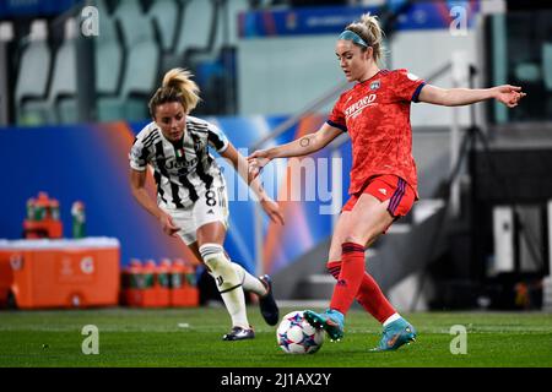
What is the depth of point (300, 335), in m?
9.48
